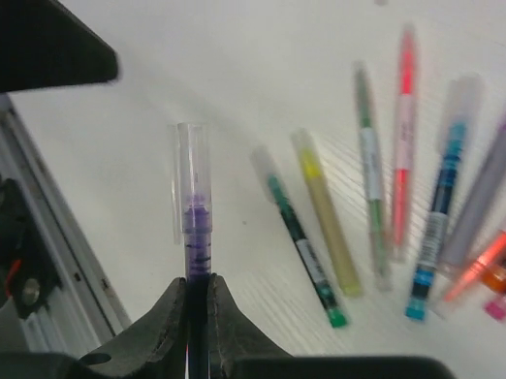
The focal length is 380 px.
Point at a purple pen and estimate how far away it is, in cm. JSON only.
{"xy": [454, 259], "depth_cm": 19.8}
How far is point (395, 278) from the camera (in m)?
0.22
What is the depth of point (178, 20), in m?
0.39
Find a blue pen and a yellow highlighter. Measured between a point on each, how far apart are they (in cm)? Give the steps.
Blue pen: pixel (464, 92), depth ≈ 21.8 cm
Yellow highlighter: pixel (345, 271), depth ≈ 23.0 cm
Difference across the image ≈ 12.3 cm
Depth difference = 23.0 - 21.8 = 1.2 cm
Straight-line distance = sqrt(difference across the image^2 + depth difference^2) = sqrt(12.3^2 + 1.2^2) = 12.4 cm
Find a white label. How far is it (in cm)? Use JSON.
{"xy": [369, 145], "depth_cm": 23.7}
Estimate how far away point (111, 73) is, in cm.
17.7
